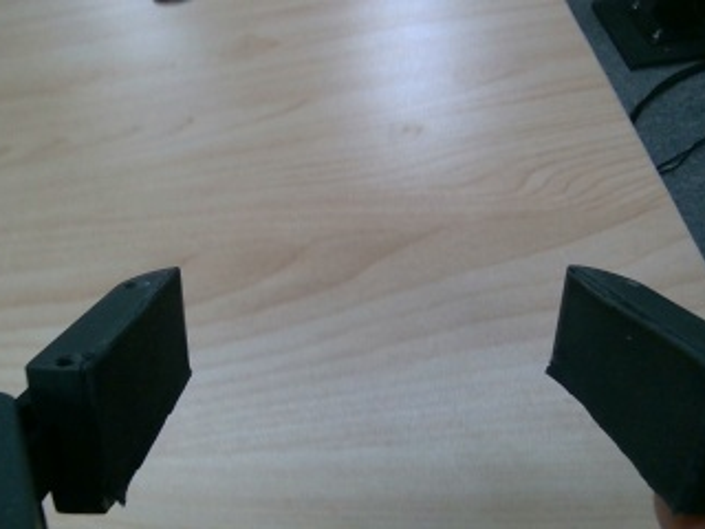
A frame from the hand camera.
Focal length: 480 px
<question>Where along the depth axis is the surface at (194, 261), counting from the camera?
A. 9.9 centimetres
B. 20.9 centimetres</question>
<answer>B. 20.9 centimetres</answer>
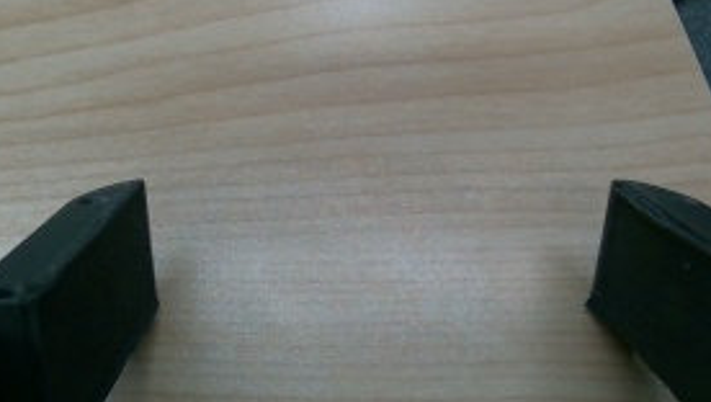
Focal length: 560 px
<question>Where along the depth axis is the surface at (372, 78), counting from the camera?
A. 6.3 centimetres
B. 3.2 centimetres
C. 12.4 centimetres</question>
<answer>C. 12.4 centimetres</answer>
